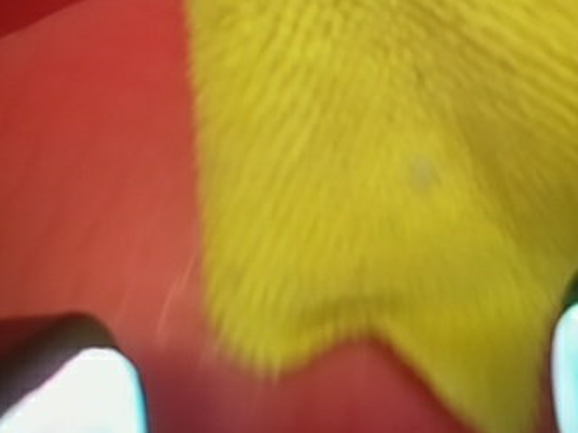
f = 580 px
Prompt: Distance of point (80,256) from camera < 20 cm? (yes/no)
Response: yes

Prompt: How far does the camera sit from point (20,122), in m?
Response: 0.105 m

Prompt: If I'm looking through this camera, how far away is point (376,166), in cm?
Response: 7.9 cm

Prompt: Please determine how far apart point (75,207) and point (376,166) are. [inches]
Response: 2.1 in

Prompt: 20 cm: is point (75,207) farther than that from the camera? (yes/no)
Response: no

